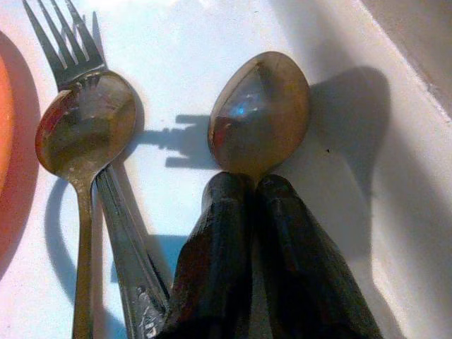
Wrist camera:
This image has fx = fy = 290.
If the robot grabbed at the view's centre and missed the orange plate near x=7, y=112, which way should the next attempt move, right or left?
Left.
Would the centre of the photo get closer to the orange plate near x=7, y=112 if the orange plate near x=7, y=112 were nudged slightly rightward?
Yes.
